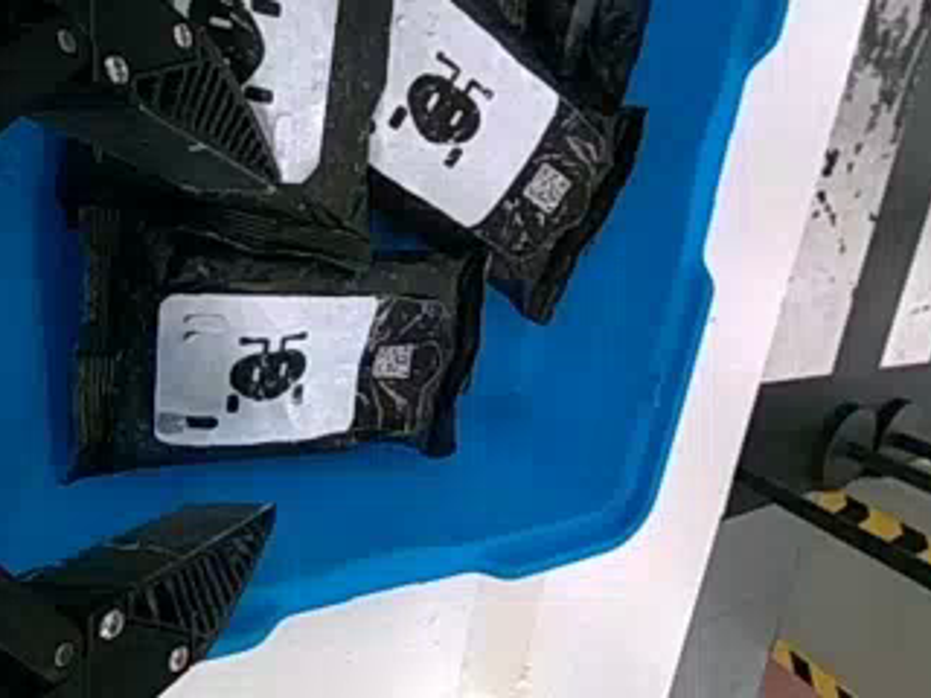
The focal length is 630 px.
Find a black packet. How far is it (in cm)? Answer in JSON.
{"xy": [254, 356], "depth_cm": 19.5}
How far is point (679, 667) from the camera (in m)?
2.089
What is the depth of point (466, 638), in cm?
34.2
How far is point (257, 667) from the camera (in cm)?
27.6
